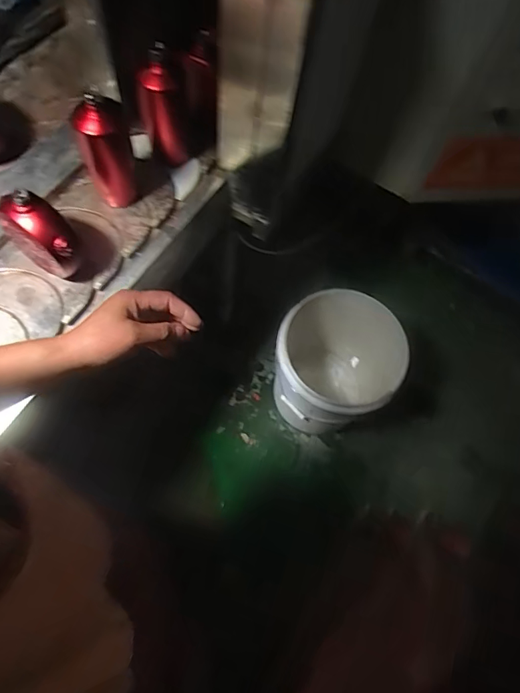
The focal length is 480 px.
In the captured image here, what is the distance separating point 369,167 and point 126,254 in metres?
0.555

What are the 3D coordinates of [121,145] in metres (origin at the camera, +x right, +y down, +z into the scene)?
(-0.225, -0.328, 0.790)

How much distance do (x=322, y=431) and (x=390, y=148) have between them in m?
0.782

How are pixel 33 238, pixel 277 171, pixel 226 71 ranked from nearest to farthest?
1. pixel 33 238
2. pixel 277 171
3. pixel 226 71

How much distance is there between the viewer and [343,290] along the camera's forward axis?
3.854ft

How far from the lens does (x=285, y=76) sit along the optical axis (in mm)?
889

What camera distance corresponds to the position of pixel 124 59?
747mm

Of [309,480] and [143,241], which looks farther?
[309,480]

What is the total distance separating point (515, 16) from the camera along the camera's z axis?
2.238 feet

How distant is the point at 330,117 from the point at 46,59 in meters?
0.567

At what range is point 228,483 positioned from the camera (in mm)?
1356

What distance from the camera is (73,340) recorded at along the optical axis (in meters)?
0.460

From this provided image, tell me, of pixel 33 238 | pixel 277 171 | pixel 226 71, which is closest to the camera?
pixel 33 238

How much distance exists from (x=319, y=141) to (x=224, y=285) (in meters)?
0.461

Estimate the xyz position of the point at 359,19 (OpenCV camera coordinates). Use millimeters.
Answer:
(157, -518, 766)

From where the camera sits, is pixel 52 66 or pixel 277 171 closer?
pixel 277 171

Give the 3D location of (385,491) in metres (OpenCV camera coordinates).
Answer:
(0.338, 0.390, 1.297)

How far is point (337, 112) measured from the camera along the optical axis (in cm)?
94.4

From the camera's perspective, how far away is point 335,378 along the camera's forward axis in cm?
143.5

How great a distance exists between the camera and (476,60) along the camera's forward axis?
0.766 meters

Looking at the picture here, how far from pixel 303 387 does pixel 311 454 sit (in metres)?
0.344

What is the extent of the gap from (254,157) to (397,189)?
0.361 metres

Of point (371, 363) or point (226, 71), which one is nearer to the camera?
point (226, 71)
